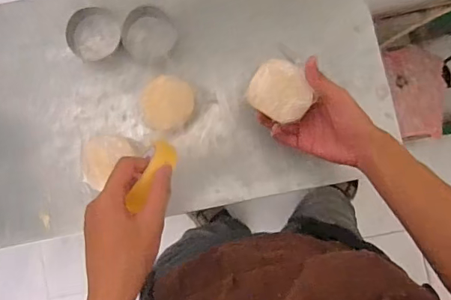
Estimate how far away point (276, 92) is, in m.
0.555
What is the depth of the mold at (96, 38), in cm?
68.0
